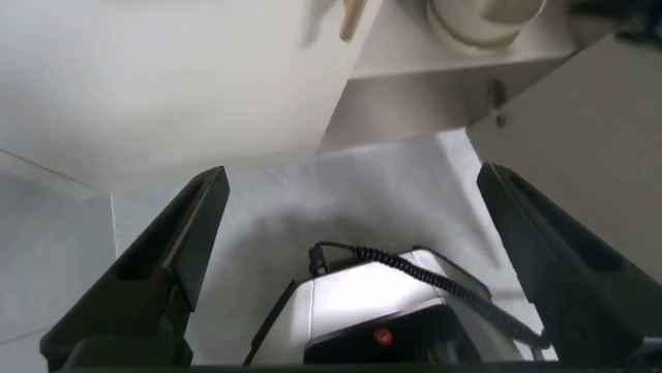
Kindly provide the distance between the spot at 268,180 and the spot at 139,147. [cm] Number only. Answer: 36.1
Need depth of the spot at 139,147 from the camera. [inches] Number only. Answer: 18.0
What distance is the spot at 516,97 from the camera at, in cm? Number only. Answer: 65.7
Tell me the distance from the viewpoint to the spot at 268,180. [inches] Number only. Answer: 31.4
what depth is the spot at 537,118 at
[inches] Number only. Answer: 24.8
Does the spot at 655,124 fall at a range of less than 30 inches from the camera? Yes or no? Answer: yes
